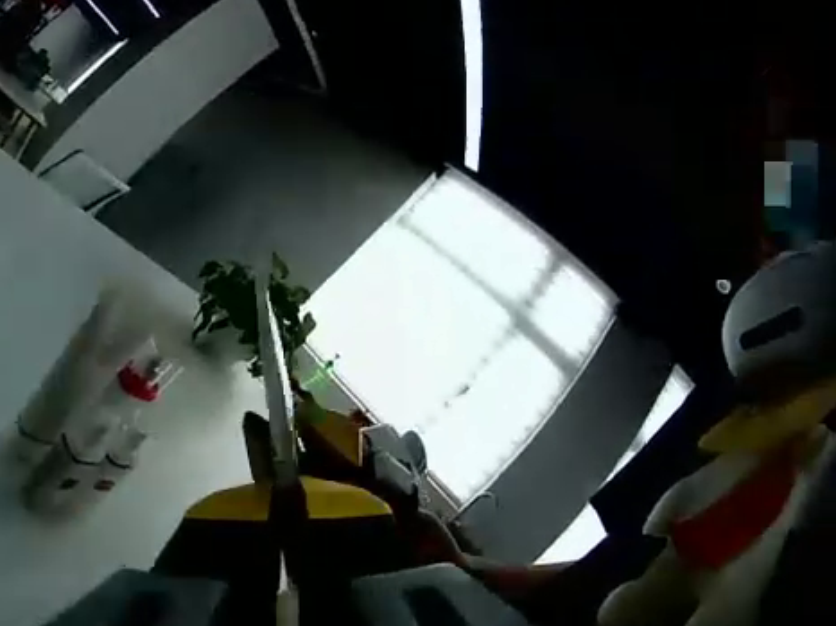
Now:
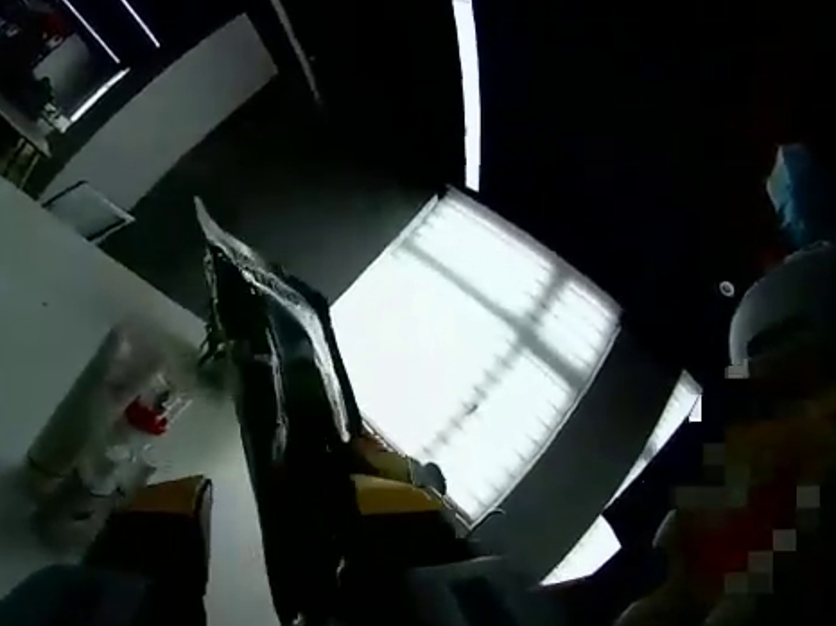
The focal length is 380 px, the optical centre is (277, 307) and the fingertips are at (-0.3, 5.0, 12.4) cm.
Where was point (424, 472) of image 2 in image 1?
[403, 446]
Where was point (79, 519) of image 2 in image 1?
[66, 487]
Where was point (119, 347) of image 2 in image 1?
[110, 314]
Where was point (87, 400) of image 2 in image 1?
[76, 367]
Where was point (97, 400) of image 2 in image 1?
[87, 367]
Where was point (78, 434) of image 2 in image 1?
[66, 401]
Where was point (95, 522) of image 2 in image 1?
[82, 491]
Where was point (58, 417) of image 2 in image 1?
[47, 384]
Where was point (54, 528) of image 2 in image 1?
[41, 497]
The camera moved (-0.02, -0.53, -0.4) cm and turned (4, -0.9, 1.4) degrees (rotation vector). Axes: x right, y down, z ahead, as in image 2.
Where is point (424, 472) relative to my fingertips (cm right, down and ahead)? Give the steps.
Same point in image 1: (403, 446)
Lens distortion: too large to triangulate
Depth ≈ 25.3 cm
Right of the camera ≈ 11.1 cm
Down from the camera ≈ 12.5 cm
From the fingertips = (right, down, depth) - fingertips = (11.1, 12.5, 25.3) - (-0.3, 5.0, 12.4) = (11.4, 7.5, 12.9) cm
Between the fingers? no
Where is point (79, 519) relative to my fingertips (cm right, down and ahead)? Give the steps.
Same point in image 1: (66, 487)
Lens distortion: too large to triangulate
Depth ≈ 23.1 cm
Right of the camera ≈ -15.3 cm
Down from the camera ≈ 16.4 cm
From the fingertips = (right, down, depth) - fingertips = (-15.3, 16.4, 23.1) - (-0.3, 5.0, 12.4) = (-15.0, 11.4, 10.7) cm
Between the fingers? no
